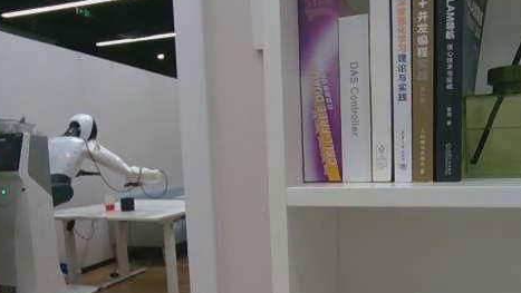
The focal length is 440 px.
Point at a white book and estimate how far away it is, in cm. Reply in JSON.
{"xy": [356, 107], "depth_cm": 45.1}
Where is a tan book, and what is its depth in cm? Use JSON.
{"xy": [425, 168], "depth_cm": 43.2}
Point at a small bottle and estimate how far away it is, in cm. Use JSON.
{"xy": [517, 147], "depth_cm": 45.8}
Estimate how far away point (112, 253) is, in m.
4.639
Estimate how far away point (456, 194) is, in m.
0.382
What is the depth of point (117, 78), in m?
4.846
